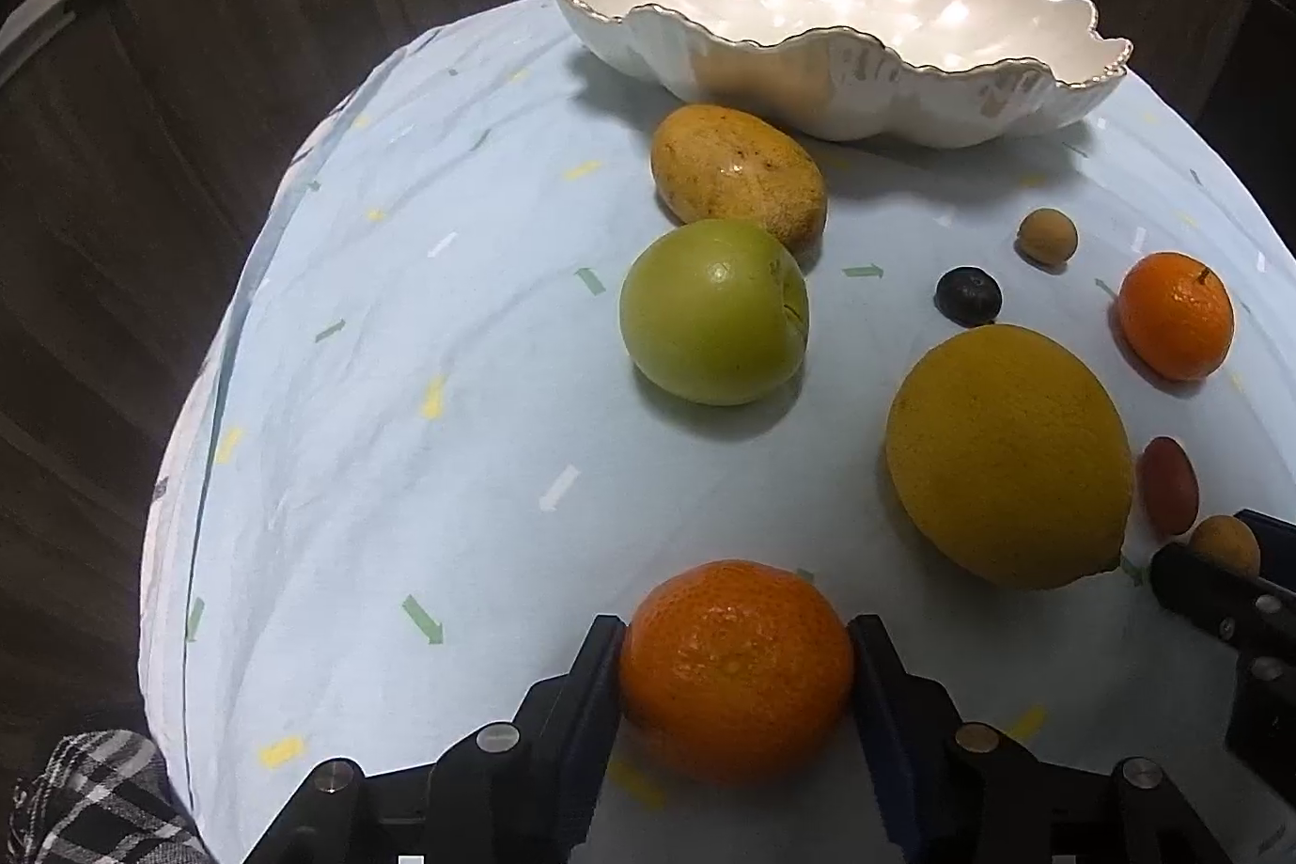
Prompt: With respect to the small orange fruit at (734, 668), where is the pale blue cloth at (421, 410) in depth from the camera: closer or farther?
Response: Farther

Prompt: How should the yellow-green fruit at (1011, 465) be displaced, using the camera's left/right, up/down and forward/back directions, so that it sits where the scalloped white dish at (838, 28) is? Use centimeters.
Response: Left: 2.1 cm, up: 12.8 cm and forward: 2.8 cm

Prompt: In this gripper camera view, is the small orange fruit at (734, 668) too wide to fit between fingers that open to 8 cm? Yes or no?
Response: No

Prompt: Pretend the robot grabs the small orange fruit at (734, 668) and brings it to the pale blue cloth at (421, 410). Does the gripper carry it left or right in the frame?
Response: Left

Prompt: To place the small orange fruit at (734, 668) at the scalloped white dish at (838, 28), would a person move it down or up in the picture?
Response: Up

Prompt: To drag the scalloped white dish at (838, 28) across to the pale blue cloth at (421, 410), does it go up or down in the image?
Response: Down

